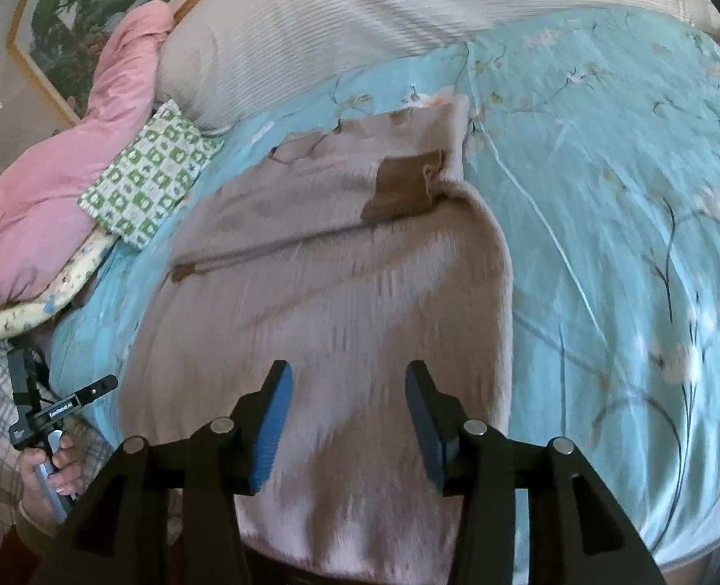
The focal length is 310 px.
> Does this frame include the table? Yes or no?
No.
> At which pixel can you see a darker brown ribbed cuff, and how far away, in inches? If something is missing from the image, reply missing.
(408,186), 9.9 inches
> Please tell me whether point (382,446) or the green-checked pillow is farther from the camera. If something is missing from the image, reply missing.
I'd go with the green-checked pillow.
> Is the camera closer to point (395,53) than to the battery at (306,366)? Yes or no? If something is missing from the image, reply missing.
missing
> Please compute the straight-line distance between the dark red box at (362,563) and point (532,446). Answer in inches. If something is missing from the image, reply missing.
missing
